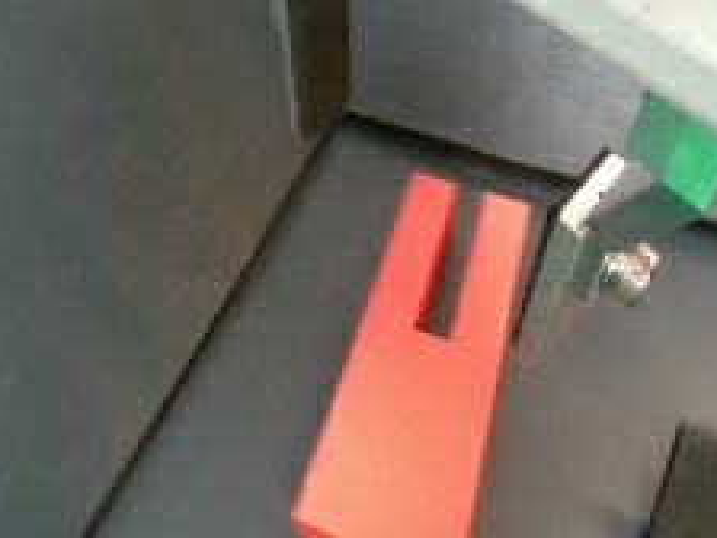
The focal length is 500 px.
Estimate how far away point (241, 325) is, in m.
0.256
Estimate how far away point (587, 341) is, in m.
0.244
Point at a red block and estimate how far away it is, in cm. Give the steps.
Pixel: (392, 478)
Edges: (346, 362), (492, 410)
Size in the image = √((492 - 346)² + (410 - 362)²) = 154 px
Physical size ≈ 6.2 cm
Distance from the camera = focal length · physical size / size in the image = 500 · 6.2 / 154 = 20.1 cm
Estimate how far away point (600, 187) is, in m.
0.107
